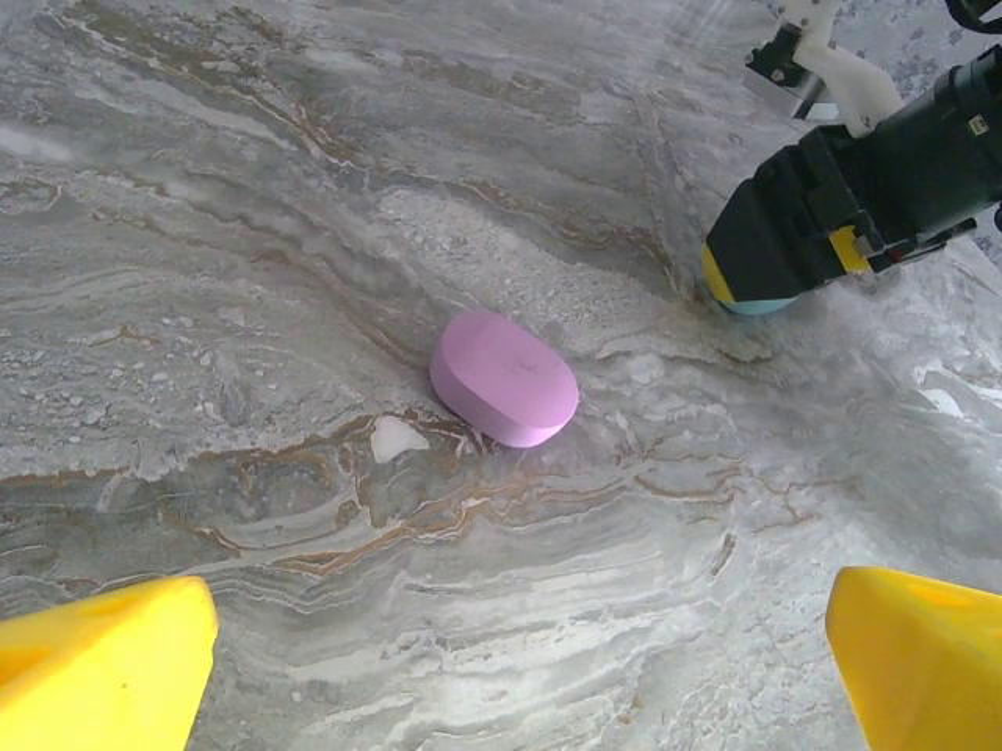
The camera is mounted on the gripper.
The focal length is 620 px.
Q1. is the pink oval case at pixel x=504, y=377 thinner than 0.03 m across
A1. Nope

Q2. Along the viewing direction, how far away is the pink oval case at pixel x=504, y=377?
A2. Approx. 0.231 m

